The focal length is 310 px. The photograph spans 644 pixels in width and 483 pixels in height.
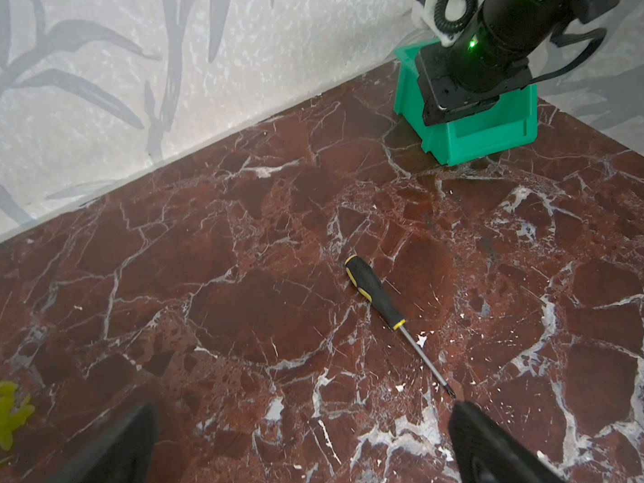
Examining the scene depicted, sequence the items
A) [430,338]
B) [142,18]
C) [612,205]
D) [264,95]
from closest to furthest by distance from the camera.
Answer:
[430,338] < [142,18] < [612,205] < [264,95]

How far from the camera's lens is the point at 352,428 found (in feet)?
0.90

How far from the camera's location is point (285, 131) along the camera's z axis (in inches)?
19.16

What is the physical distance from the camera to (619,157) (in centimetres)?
43.9

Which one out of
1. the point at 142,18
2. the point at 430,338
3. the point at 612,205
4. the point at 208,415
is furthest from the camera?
the point at 612,205

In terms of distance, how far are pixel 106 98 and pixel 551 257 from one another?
1.897ft

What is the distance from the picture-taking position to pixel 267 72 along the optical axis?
1.636 ft

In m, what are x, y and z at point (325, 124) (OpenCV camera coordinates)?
(0.004, -0.175, 0.493)

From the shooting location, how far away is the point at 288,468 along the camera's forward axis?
257 mm

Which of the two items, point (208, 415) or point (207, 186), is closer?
point (208, 415)

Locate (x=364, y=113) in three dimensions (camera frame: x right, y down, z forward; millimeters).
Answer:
(67, -193, 504)

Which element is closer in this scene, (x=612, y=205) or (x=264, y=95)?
(x=612, y=205)

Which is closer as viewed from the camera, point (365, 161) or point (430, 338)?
point (430, 338)

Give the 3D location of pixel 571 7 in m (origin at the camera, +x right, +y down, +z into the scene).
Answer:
(0.169, -0.149, 0.222)

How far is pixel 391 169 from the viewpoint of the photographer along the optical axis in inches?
17.25

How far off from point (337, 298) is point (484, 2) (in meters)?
0.28

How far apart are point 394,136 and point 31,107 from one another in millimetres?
478

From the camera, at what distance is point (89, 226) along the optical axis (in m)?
0.40

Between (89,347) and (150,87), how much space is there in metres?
0.32

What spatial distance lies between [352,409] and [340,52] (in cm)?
53.2

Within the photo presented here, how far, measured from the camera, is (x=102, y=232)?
1.283 feet

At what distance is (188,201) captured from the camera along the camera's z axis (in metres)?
0.42

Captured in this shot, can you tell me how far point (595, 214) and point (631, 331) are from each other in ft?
0.45
